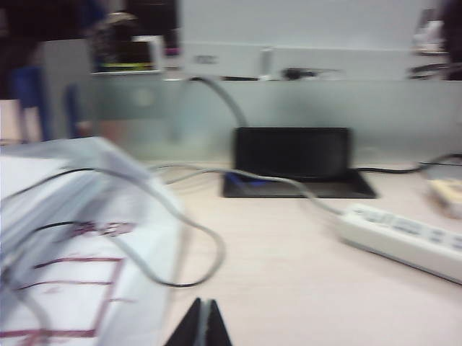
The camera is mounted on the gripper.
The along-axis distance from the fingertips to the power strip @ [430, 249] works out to 8 in.
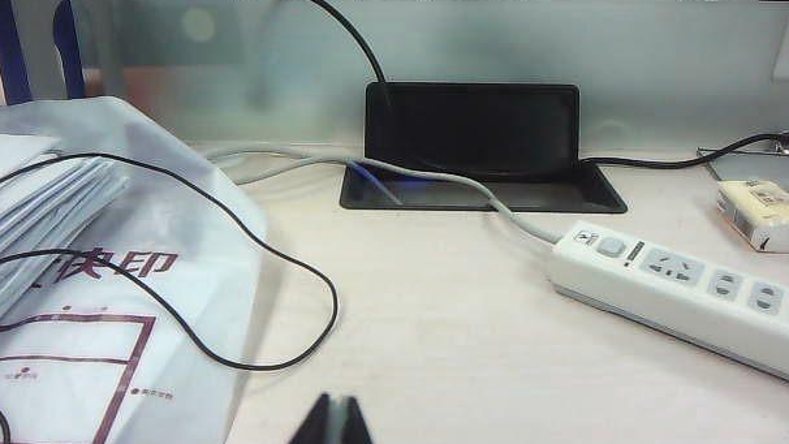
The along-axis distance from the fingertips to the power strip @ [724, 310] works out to 8 in.
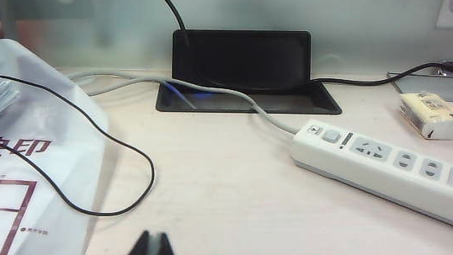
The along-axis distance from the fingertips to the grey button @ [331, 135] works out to 11 in.
